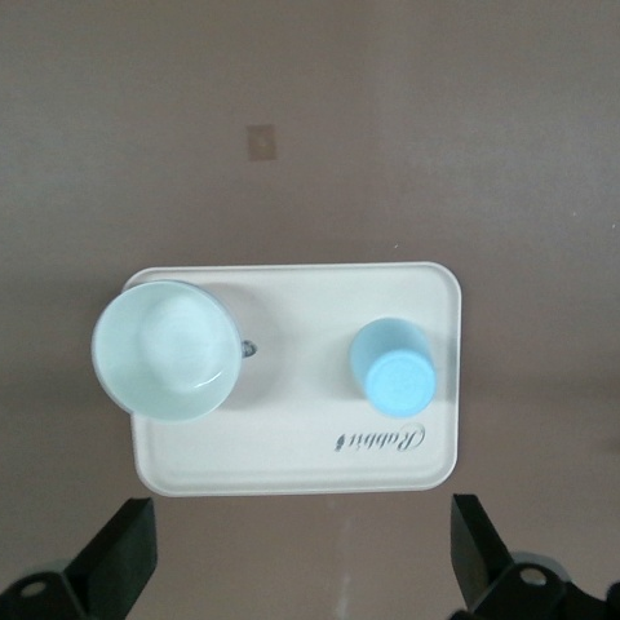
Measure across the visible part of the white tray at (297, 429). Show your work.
Physical size ≈ 22.1 cm
Opposite edges: (292, 266), (297, 492)
Apparent size = √((297 - 292)² + (492 - 266)²) = 226 px
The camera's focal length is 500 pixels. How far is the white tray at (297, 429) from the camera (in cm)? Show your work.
Depth = focal length × physical size / apparent size = 500 × 22.1 / 226 = 48.9 cm
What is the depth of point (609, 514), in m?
0.507
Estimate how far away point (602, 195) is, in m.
0.448
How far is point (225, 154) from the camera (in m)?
0.433
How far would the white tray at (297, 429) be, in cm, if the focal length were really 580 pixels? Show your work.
Depth = focal length × physical size / apparent size = 580 × 22.1 / 226 = 56.7 cm
